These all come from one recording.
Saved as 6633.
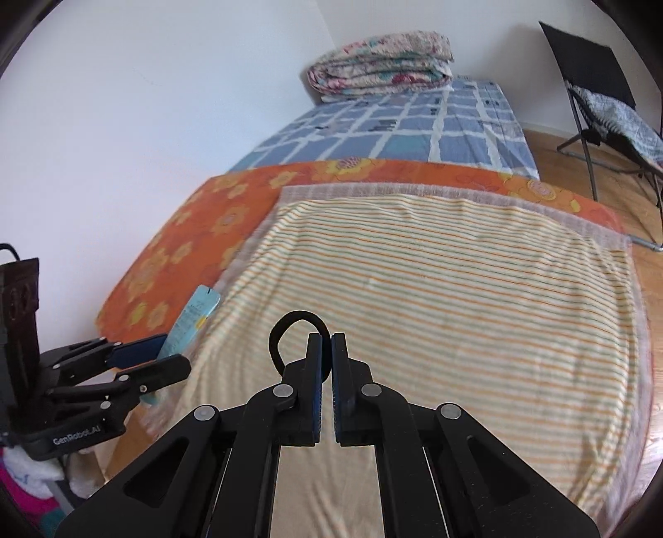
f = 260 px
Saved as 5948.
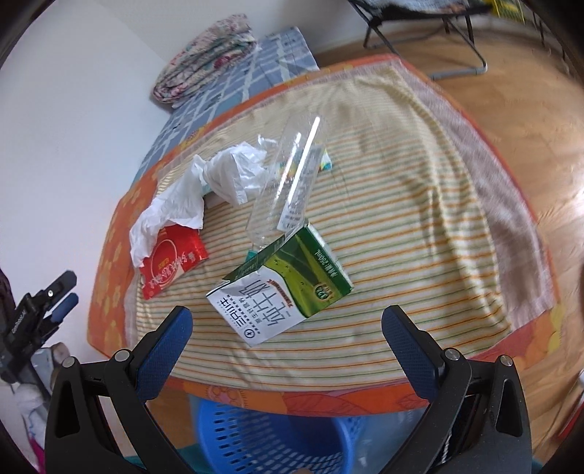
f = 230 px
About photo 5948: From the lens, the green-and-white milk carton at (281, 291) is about 0.17 m away.
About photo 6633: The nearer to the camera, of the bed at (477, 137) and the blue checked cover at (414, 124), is the bed.
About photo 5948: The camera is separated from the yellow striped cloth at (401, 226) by 0.19 m.
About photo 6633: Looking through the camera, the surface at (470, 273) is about 0.25 m away.
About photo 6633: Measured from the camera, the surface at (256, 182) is 0.61 m away.
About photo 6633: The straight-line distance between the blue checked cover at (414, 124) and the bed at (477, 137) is 0.21 m.
